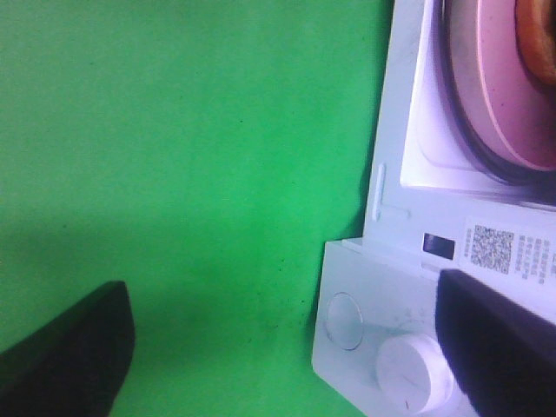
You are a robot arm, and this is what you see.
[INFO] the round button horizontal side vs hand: Right
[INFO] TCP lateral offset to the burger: Right 17.6 centimetres
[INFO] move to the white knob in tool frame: Right 6.8 centimetres, down 8.4 centimetres, forward 6.6 centimetres
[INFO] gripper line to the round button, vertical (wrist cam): Down 10.6 centimetres
